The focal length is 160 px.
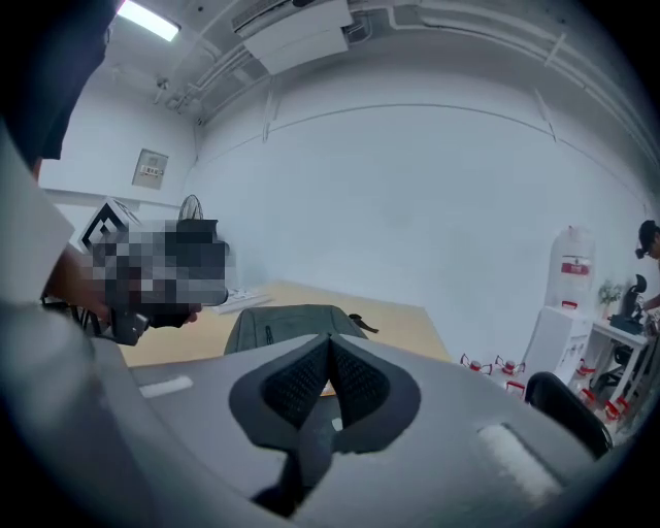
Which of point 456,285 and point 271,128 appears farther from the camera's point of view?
point 271,128

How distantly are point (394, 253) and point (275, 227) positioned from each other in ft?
2.809

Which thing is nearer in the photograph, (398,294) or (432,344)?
(432,344)

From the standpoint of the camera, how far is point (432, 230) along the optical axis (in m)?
0.754

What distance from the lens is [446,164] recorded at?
689 millimetres

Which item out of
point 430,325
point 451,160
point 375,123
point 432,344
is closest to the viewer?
point 432,344

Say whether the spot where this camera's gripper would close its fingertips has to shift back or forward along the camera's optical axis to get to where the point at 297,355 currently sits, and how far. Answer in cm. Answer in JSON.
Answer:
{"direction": "back", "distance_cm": 3.0}

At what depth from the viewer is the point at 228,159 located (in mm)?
1371

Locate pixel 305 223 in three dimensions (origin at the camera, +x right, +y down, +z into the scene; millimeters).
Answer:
(-178, -239, 1041)

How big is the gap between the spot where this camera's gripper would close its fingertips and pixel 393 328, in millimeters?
539

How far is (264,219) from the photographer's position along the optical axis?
46.38 inches

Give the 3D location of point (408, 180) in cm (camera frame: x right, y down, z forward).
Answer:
(43.5, -43.9, 78.1)

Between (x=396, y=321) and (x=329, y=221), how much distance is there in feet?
2.253

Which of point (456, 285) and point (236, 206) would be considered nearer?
point (456, 285)

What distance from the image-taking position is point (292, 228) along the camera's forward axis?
3.554ft

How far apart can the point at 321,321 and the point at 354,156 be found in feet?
3.181

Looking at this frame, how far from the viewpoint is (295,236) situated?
107.5cm

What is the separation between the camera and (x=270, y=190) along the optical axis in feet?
3.759

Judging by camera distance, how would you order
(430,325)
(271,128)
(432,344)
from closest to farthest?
(432,344) → (430,325) → (271,128)

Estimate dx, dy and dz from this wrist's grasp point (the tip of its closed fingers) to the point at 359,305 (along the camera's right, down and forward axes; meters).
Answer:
(0.147, 0.188, 0.663)

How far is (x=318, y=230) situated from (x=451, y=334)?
1.040 m

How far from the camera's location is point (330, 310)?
0.444m

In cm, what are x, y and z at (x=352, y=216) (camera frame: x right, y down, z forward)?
(12.2, -25.6, 92.0)

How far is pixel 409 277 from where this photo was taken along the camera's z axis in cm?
81.4

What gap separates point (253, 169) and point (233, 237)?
658 millimetres

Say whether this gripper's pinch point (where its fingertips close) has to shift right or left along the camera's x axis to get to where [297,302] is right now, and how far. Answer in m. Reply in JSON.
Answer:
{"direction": "left", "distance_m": 0.157}

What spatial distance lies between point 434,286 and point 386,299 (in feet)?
0.930
